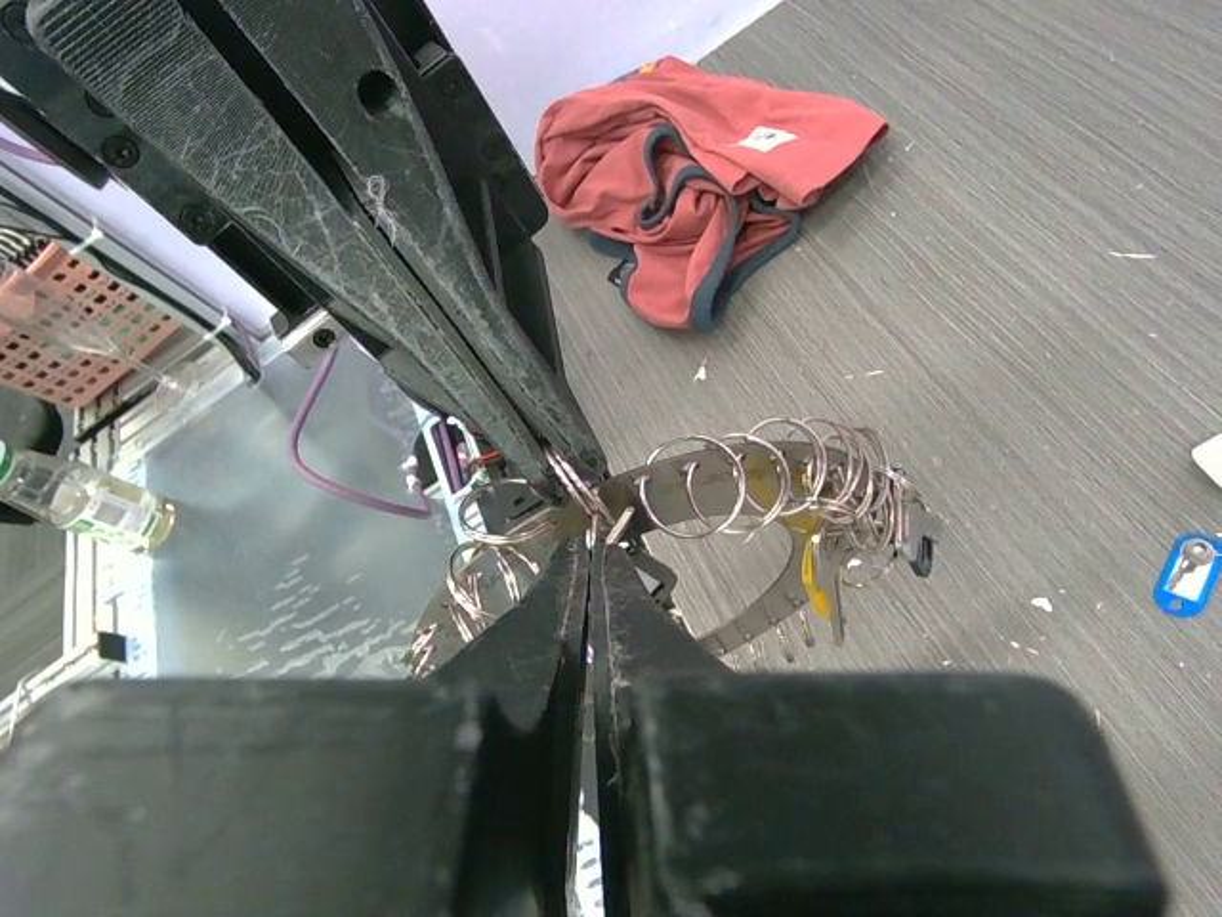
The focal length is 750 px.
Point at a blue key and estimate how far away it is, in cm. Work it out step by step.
Location: (1188, 570)
Edges: (1173, 616), (1207, 533)
Size in pixels = sqrt((1207 - 1173)^2 + (616 - 533)^2) = 90 px
True size: about 4.9 cm
Distance = focal length * true size / size in pixels = 750 * 4.9 / 90 = 40.8 cm
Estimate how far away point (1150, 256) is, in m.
0.47
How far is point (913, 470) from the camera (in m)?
0.48
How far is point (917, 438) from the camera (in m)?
0.49
